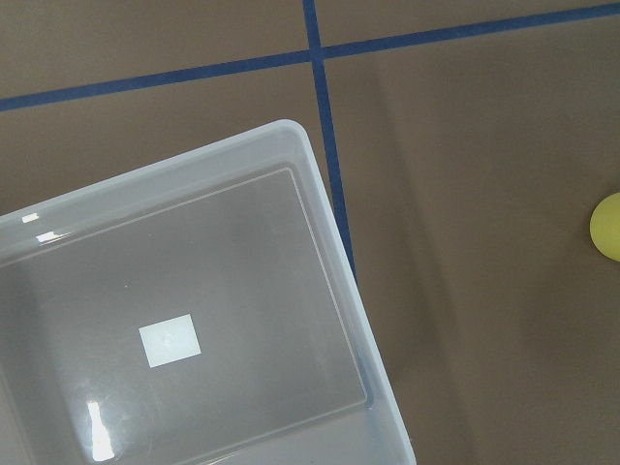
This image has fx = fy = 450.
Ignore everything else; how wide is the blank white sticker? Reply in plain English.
The real-world width of the blank white sticker is close to 0.045 m.

